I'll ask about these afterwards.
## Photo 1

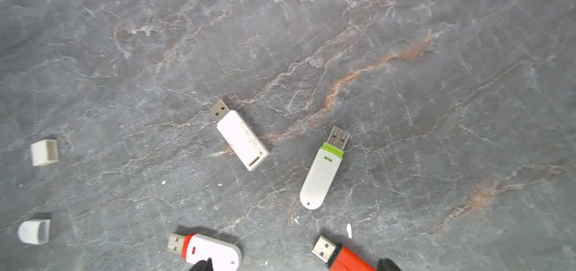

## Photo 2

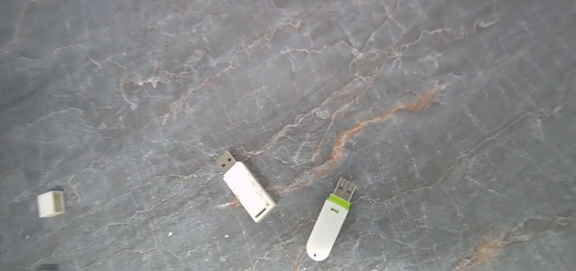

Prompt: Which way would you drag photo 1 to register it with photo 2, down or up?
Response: down

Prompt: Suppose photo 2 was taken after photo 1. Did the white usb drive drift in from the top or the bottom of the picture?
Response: the top

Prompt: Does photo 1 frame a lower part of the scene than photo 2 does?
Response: yes

